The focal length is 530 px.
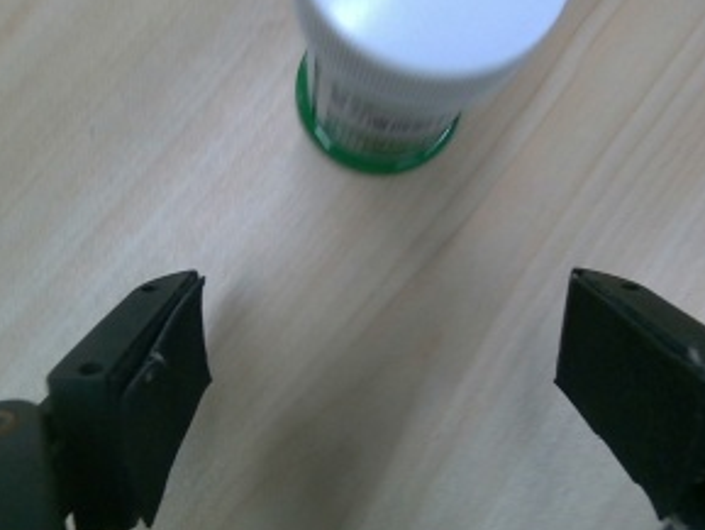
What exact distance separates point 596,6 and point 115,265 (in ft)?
0.458

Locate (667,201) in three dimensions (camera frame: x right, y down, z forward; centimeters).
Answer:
(8.2, -1.7, 14.1)

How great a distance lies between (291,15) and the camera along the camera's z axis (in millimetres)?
131

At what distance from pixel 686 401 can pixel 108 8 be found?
14.0cm

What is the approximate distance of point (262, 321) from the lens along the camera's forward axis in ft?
0.409

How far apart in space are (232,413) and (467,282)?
6.5 centimetres

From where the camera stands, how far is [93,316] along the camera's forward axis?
0.119 meters

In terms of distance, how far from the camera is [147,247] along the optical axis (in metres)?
0.122

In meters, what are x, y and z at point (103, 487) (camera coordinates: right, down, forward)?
(-0.031, 0.027, 0.064)

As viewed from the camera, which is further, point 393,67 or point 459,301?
point 459,301

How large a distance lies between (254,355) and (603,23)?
125 millimetres

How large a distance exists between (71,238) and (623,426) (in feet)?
0.385

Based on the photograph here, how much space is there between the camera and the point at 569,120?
0.457 feet

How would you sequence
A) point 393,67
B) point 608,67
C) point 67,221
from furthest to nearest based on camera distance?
point 608,67 > point 67,221 > point 393,67

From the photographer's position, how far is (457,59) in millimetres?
74

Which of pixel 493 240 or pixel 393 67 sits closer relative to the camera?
pixel 393 67

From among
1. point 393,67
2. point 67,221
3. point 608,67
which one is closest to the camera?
point 393,67

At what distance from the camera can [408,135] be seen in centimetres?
10.2

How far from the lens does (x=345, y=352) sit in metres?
0.127

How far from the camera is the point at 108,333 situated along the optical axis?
71 mm

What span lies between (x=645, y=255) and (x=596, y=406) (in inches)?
2.61

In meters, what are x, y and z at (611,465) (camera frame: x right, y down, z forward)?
(0.065, 0.050, 0.134)

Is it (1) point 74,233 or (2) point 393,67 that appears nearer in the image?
(2) point 393,67
